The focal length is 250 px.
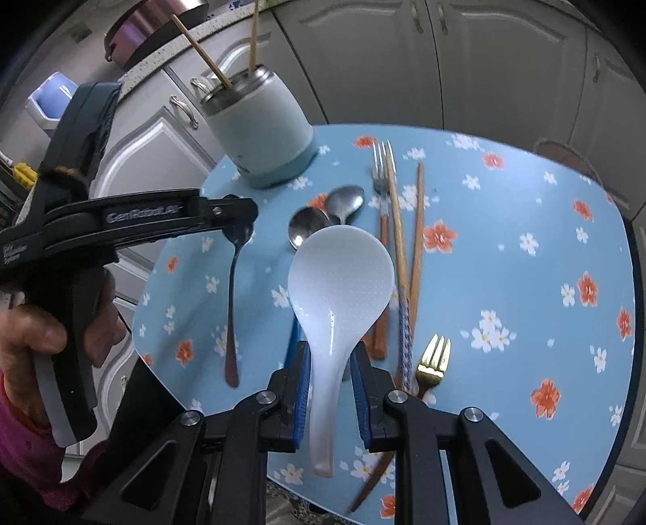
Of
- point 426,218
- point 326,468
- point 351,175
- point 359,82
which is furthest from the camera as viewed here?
point 359,82

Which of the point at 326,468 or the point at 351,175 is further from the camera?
the point at 351,175

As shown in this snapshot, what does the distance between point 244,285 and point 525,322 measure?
24.6 cm

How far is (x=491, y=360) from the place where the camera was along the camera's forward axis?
140mm

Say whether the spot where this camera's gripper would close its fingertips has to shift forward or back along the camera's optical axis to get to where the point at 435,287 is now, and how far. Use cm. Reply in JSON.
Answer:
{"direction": "forward", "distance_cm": 4.4}

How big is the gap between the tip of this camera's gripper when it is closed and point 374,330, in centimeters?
5.6

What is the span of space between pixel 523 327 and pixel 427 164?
178 millimetres

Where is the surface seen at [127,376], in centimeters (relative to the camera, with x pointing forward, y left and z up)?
(42.9, 47.5, -21.4)

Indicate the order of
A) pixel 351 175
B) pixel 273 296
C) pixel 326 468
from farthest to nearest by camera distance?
pixel 351 175 > pixel 273 296 > pixel 326 468

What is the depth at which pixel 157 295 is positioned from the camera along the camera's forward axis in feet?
0.93

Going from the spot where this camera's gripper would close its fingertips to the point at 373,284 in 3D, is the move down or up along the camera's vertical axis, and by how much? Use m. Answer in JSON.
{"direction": "up", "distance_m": 0.038}

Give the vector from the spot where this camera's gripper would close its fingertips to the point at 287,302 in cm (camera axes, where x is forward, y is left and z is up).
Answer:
(8.1, 3.3, 2.3)

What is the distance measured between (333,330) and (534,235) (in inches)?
7.58

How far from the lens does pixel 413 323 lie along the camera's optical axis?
0.542 ft

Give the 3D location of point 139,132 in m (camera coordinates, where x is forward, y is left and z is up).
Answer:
(0.319, 0.372, 0.309)

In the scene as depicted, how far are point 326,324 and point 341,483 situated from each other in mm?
128

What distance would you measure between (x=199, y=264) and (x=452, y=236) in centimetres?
27.0

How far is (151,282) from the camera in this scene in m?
0.30

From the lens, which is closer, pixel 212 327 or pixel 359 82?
pixel 212 327

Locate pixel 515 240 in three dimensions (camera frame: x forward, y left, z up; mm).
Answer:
(161, -159, 39)

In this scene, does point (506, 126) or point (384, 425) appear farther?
point (506, 126)

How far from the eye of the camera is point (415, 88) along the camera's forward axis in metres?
0.56

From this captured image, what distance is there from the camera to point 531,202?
165mm

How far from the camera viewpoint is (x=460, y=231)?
0.18 m

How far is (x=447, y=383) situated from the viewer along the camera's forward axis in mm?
146

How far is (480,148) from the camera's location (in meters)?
0.20

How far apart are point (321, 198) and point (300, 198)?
1.02 inches
